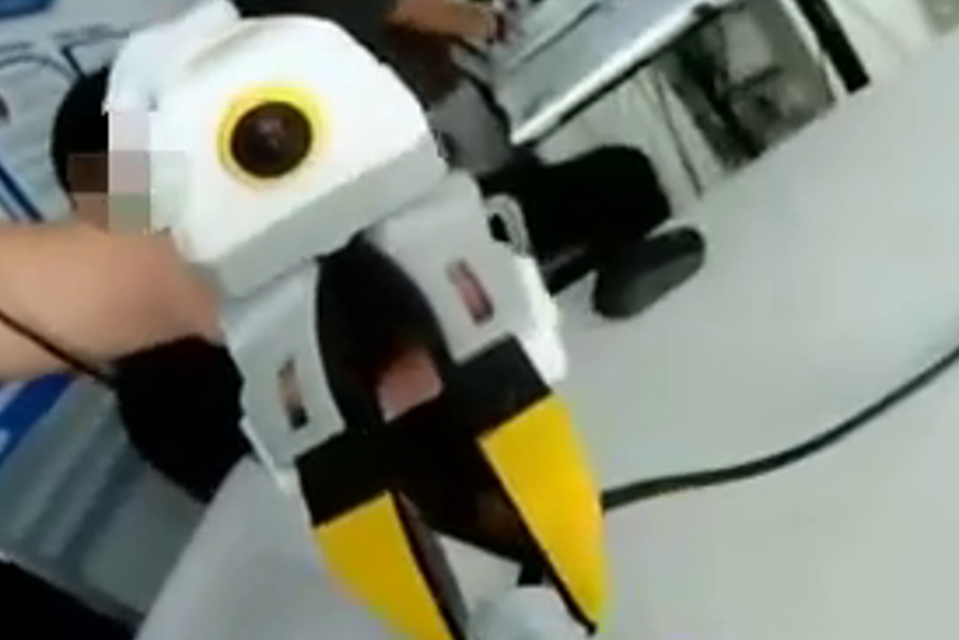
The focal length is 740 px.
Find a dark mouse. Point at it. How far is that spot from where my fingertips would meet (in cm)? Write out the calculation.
Where the fingertips would meet: at (547, 635), depth ≈ 12.5 cm
Dark mouse: at (652, 267), depth ≈ 54.9 cm
Ahead = object depth - fingertip depth = 54.9 - 12.5 = 42.4 cm
Right of the fingertips ≈ 9.1 cm
Down from the fingertips ≈ -8.4 cm
Distance = √(ahead² + right² + down²) = √(42.4² + 9.1² + (-8.4)²) = 44.2 cm
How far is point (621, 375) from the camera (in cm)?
50.4
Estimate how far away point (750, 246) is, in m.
0.53
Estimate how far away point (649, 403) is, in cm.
45.9
